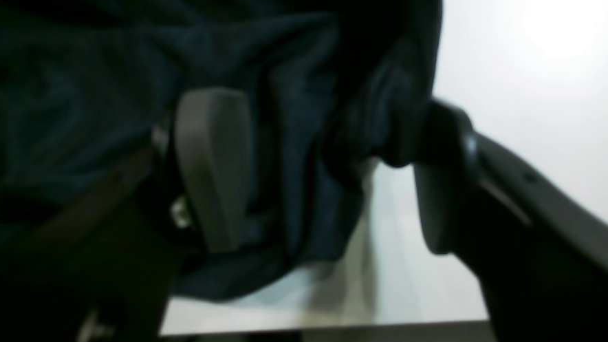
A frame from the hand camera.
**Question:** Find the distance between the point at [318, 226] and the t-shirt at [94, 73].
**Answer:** Straight line: 0.096 meters.

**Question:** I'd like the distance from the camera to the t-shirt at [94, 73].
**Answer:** Looks like 0.136 meters.

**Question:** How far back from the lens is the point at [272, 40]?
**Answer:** Looks like 0.121 meters.

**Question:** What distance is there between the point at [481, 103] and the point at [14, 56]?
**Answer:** Somewhere around 0.169 meters.

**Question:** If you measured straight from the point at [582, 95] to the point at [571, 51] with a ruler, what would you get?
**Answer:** approx 0.017 meters

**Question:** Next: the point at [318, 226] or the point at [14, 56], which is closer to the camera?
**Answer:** The point at [318, 226] sits closer.

